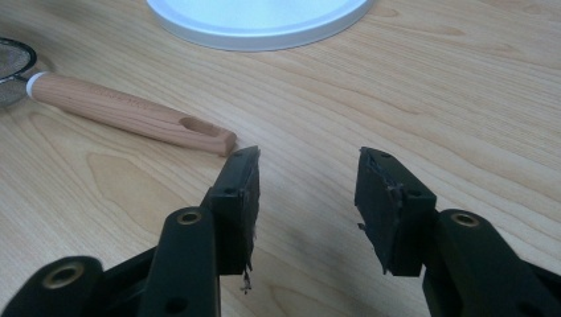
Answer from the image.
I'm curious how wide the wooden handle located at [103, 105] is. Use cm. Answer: About 2.0 cm, judging by the image.
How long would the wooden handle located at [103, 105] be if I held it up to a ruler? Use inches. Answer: Looks like 4.7 in.
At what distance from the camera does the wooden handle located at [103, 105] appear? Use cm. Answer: 15.7 cm, roughly.
